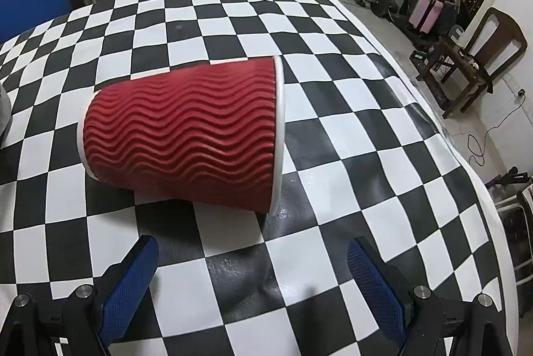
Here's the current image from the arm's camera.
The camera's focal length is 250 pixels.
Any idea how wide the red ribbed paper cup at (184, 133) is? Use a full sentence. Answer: The red ribbed paper cup at (184, 133) is roughly 6.4 cm across.
